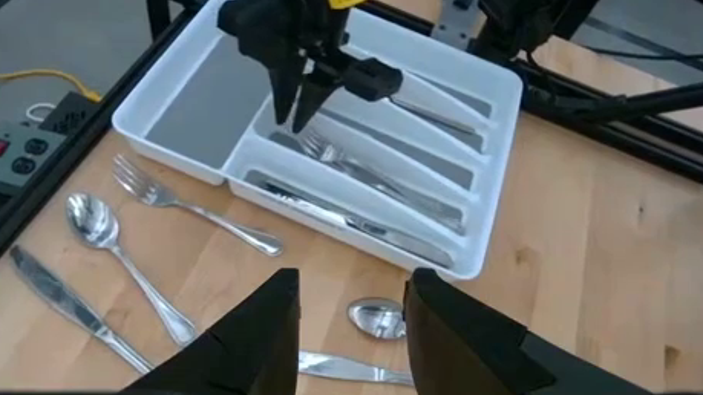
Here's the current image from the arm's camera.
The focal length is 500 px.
Point 674,381 — depth? Measure in centimeters.

51.1 centimetres.

Tell me the distance from the camera to point 239,20. Measure in centimeters.

I'd estimate 41.1 centimetres.

Which is closer: point 333,202, point 75,282?

Point 75,282 is closer to the camera.

Do you think point 503,29 or point 46,282 is closer to the camera?

The closer one is point 46,282.

Report the depth value at point 489,75. Measure in centimeters.

That's 62.8 centimetres.

